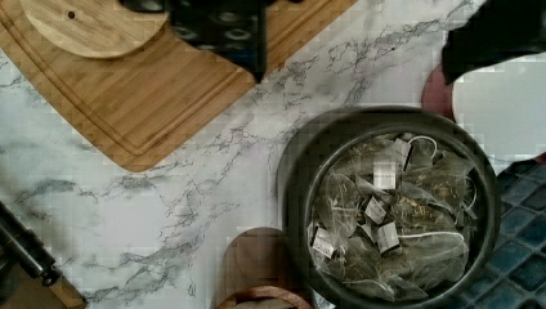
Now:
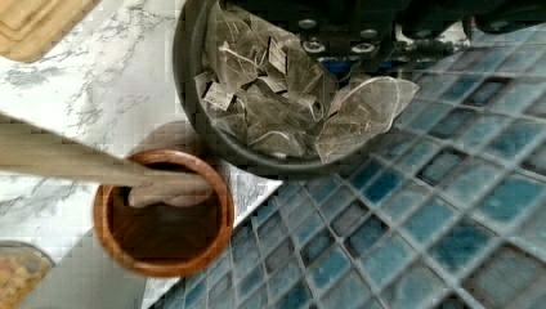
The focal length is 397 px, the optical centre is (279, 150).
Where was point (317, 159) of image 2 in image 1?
[409, 302]
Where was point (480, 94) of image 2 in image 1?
out of view
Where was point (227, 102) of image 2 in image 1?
[331, 249]
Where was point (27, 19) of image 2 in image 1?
[148, 138]
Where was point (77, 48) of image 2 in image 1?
[184, 160]
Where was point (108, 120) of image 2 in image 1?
[202, 223]
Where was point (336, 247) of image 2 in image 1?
out of view
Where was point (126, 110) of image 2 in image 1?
[219, 215]
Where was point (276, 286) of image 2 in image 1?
out of view
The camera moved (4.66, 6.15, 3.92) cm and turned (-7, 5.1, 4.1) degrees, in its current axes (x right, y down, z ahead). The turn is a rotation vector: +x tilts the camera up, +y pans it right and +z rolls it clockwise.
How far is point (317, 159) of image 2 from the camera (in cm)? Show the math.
In image 1: (409, 302)
Lens distortion: small
Without the rotation = (409, 302) rotated by (7, -5.1, -4.1) degrees = (375, 238)
Shift in y = 238 - 159 = 79 px
Pixels from centre = 238 - 150 = 88 px
Depth = (focal length * move down - pixels from centre * move ahead) / shift = (397 * 6.15 - 88 * 3.92) / 79 = (2441.55 - 344.96) / 79 = 2096.59 / 79 = 26.5 cm
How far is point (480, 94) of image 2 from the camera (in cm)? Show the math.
In image 1: out of view, so can't triangulate
Estimated depth ~ 29.1 cm
